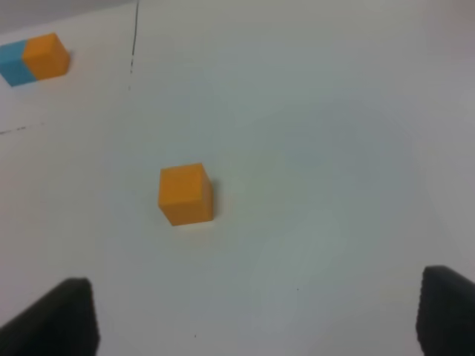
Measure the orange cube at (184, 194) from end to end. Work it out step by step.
Physical size ~ 4.7 cm
Edge pixels: (181, 166), (189, 223)
Size in the image = sqrt((189 - 181)**2 + (223 - 166)**2) = 58 px
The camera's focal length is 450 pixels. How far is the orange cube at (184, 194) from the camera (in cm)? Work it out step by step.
Distance from the camera = focal length * physical size / size in the image = 450 * 4.7 / 58 = 36.5 cm
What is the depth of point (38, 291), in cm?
35.6
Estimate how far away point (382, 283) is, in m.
0.316
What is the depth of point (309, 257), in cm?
33.6
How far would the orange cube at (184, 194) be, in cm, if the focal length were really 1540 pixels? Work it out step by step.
Distance from the camera = focal length * physical size / size in the image = 1540 * 4.7 / 58 = 124.8 cm
